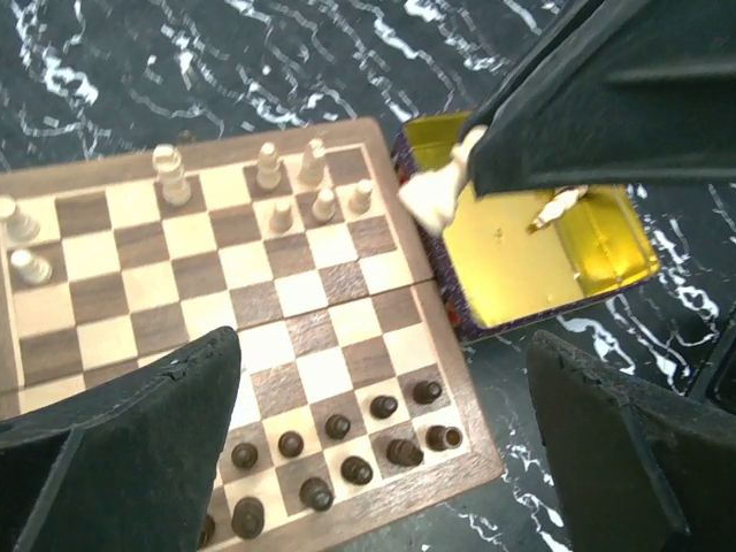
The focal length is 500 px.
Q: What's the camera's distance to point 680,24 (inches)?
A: 3.9
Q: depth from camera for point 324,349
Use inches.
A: 13.1
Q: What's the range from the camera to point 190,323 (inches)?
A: 12.7
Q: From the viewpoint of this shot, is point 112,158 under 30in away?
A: Yes
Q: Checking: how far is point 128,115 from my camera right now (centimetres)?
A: 38.9
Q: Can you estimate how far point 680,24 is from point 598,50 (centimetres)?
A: 1.7
